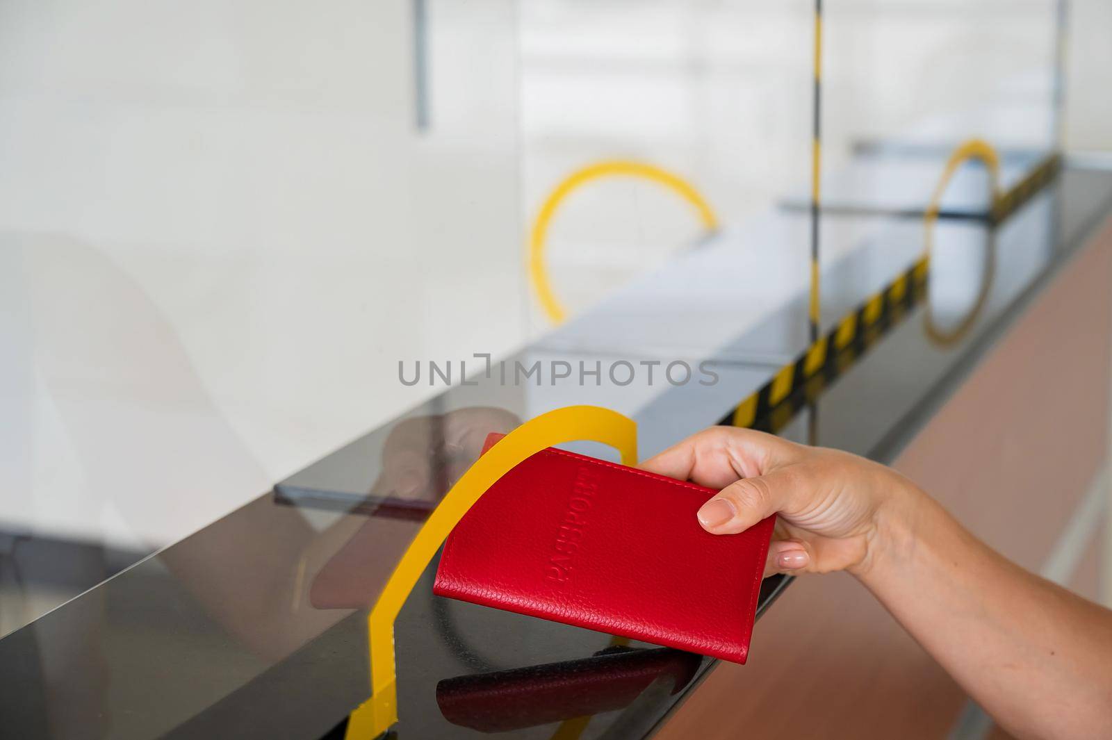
The camera sees the red passport cover at a depth of 73.7 cm.
By my estimate, the yellow arch decal @ column 990, row 248 is 143.8 cm from the camera.
The estimated depth of the surface at column 787, row 42 from the camera is 114.0 cm.
Of the surface at column 331, row 162 and the surface at column 767, row 75, the lower depth value goes to the surface at column 331, row 162.
The surface at column 840, row 477 sits 79.1 cm from the camera.
The estimated distance from the red passport cover @ column 606, row 556 to the surface at column 787, row 42 is 51.1 cm.
